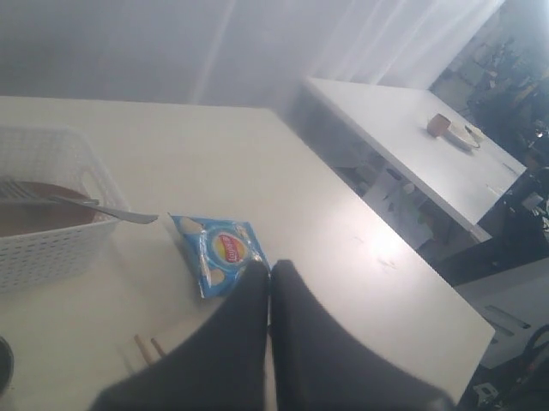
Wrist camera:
Could you estimate how far the surface at x=247, y=188 is from the camera? A rough figure will do.
Answer: 76 centimeters
Would you say the surface at x=124, y=148 or the surface at x=473, y=208 is farther from the camera?
Answer: the surface at x=473, y=208
Depth reading at the surface at x=527, y=235? A rough figure will do.
Answer: 170 centimeters
which of the surface at x=466, y=217 and the surface at x=352, y=332 does the camera see from farther away
Answer: the surface at x=466, y=217
